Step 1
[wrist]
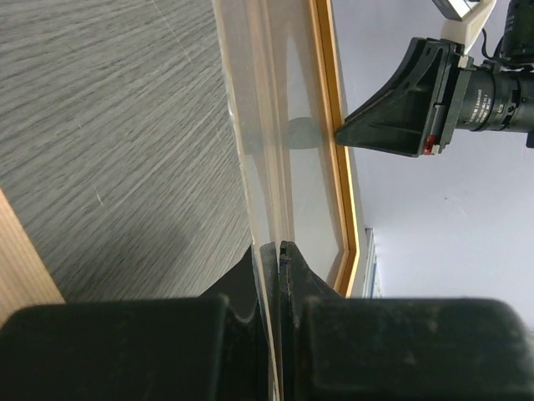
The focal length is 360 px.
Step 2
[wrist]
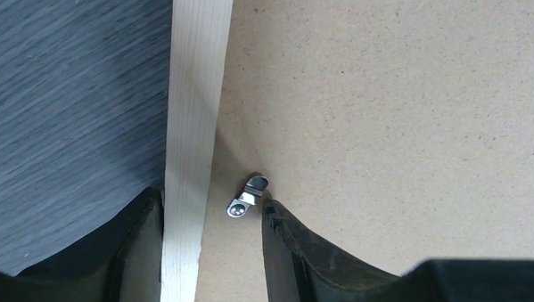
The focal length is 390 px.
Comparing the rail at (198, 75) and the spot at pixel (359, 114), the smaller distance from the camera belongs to the rail at (198, 75).
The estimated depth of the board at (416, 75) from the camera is 13.6 cm.
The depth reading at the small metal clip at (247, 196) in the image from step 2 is 15.4 cm.
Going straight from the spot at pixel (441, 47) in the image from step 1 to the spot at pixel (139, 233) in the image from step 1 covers 28.1 cm.
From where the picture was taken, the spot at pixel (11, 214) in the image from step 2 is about 14.2 cm away.
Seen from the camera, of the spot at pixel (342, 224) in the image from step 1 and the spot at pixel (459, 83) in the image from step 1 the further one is the spot at pixel (342, 224) in the image from step 1.
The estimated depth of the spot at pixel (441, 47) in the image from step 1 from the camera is 28.6 cm.
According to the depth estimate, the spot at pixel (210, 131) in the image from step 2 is 13.2 cm from the camera.
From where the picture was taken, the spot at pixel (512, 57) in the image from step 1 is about 31.3 cm away.
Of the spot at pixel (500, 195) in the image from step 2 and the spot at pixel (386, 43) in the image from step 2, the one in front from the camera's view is the spot at pixel (386, 43) in the image from step 2.
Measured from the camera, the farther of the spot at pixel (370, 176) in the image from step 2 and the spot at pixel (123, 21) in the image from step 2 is the spot at pixel (370, 176) in the image from step 2.
